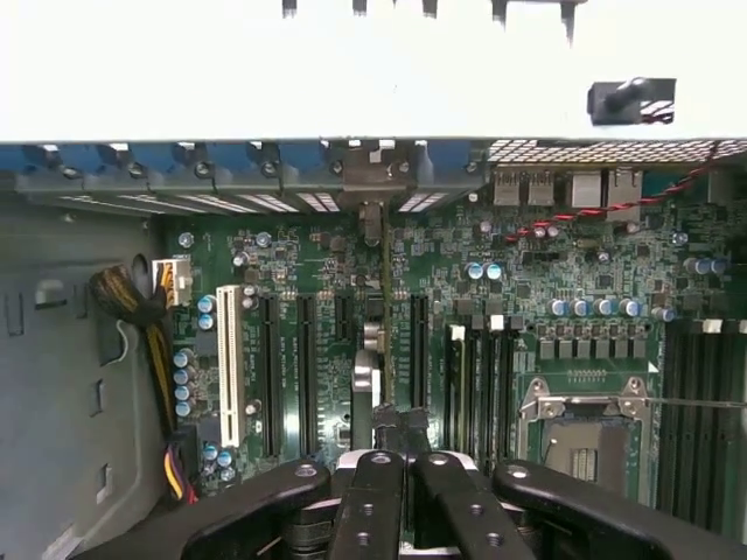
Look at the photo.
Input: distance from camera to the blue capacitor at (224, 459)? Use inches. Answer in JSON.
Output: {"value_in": 9.8}
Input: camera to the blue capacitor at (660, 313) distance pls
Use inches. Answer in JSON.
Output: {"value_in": 9.9}
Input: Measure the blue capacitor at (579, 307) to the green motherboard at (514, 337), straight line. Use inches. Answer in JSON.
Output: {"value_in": 1.5}
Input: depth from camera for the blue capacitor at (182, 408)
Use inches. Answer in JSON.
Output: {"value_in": 9.7}
